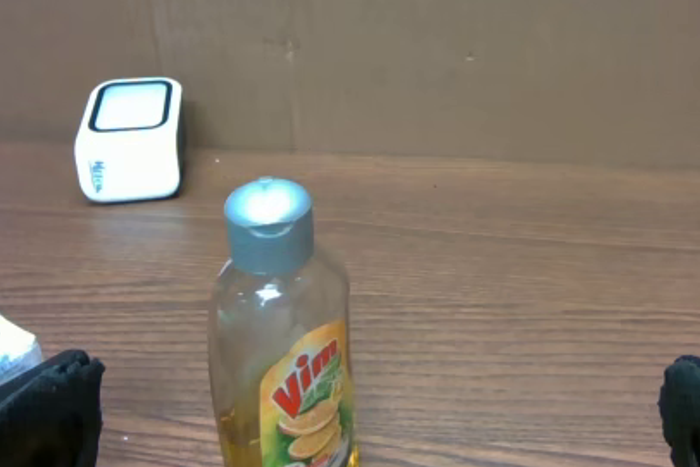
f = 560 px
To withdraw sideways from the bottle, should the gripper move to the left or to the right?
right
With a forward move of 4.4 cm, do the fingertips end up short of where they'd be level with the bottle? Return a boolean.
true
